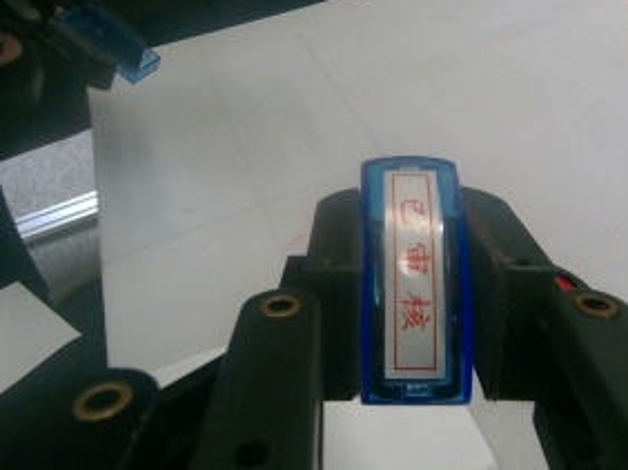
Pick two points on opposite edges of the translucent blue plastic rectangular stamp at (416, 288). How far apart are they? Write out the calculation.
Actual size ≈ 4.7 cm
Opposite edges: (415, 156), (417, 401)
Apparent size = √((417 - 415)² + (401 - 156)²) = 245 px
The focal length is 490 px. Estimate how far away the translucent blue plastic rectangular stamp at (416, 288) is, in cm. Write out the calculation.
Depth = focal length × actual size / apparent size = 490 × 4.7 / 245 = 9.4 cm
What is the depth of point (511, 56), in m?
0.41
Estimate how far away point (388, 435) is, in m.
0.22
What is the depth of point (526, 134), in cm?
34.6
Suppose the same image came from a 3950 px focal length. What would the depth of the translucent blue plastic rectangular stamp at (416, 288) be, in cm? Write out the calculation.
Depth = focal length × actual size / apparent size = 3950 × 4.7 / 245 = 75.8 cm
